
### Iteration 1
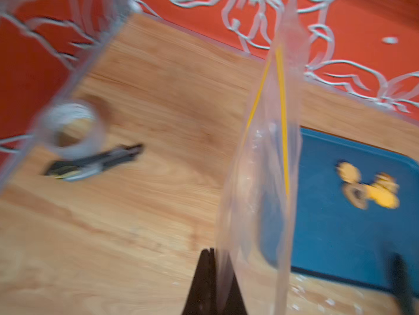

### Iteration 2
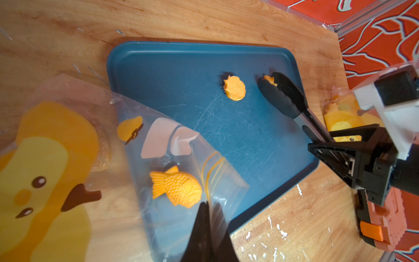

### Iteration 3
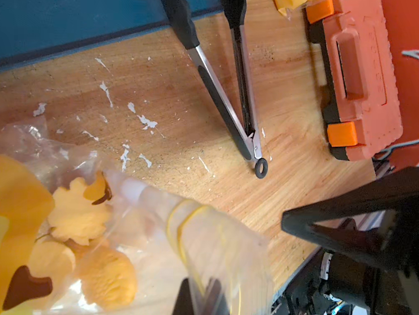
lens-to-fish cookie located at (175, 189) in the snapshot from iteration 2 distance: 165 mm
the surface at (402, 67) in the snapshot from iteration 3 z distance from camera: 544 mm
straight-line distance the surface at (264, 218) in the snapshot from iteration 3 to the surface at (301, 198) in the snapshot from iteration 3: 83 mm
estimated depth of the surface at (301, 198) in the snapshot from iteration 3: 407 mm
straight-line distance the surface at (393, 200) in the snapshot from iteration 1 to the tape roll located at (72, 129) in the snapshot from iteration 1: 645 mm
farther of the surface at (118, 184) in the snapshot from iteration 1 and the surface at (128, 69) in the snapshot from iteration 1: The surface at (128, 69) in the snapshot from iteration 1
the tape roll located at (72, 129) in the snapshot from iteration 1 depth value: 380 mm
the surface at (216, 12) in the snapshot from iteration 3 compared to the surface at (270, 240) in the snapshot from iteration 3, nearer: The surface at (216, 12) in the snapshot from iteration 3
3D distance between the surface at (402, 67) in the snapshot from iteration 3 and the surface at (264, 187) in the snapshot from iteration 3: 414 mm
